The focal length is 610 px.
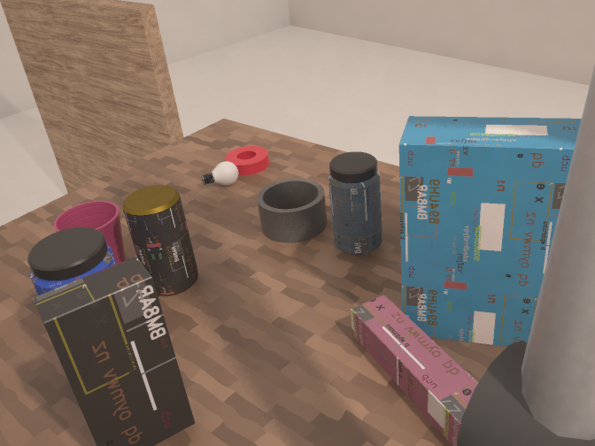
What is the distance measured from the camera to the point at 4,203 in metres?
2.48

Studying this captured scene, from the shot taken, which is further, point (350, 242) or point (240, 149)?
point (240, 149)

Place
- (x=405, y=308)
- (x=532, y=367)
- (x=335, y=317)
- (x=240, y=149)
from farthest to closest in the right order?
(x=240, y=149) > (x=335, y=317) > (x=405, y=308) > (x=532, y=367)

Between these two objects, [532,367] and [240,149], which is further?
[240,149]

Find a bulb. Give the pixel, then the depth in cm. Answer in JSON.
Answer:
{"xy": [221, 174], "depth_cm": 93.9}

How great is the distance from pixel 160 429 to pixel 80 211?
1.146ft

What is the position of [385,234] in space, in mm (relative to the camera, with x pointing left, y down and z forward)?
(-116, 16, 798)

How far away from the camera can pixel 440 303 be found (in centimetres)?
60.1

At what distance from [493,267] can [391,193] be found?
1.117 feet

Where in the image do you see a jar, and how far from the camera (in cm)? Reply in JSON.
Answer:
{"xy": [355, 203], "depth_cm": 71.9}

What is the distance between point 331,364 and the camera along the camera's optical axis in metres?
0.61

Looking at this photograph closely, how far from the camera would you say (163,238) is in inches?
27.18

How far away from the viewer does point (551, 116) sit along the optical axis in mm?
2622

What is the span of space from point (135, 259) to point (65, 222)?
31.9 centimetres

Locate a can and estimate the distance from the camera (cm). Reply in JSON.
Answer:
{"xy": [161, 237], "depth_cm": 68.9}

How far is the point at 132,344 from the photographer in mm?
491

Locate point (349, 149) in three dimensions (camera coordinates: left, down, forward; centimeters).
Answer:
(-21.9, -30.8, 255.4)

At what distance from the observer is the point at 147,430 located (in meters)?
0.54

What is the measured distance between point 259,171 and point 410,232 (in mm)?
465

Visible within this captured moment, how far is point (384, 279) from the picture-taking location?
2.360 feet
